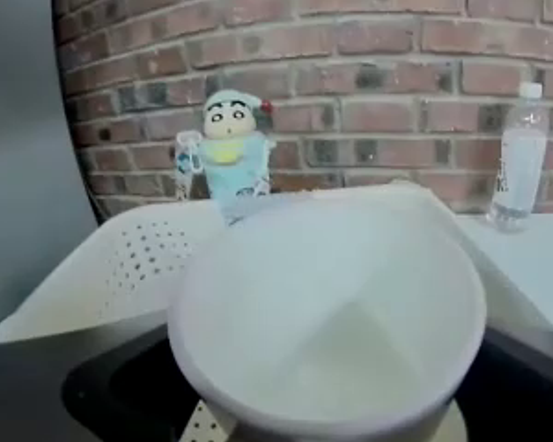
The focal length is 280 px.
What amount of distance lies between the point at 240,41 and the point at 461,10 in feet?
1.086

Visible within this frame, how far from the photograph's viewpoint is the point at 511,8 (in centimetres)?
22.8

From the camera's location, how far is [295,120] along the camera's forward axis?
0.416m

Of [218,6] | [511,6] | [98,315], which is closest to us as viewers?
[98,315]

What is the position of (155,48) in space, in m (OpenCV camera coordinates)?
(-0.223, -0.290, 0.425)

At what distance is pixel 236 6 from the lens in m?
0.353

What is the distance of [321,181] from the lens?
17.84 inches

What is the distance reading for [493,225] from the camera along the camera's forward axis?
1.178 ft

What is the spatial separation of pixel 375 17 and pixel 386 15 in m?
0.016

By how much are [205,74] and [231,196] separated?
0.799 feet

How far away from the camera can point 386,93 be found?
352mm

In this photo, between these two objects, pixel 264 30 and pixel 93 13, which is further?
pixel 93 13

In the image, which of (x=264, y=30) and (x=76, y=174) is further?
(x=76, y=174)

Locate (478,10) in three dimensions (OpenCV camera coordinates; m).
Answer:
(0.267, -0.286, 0.249)

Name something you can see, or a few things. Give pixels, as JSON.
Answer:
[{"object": "cup", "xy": [327, 332]}]

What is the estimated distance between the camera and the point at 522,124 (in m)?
0.261

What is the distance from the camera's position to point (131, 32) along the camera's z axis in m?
0.422

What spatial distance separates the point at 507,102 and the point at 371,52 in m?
0.221
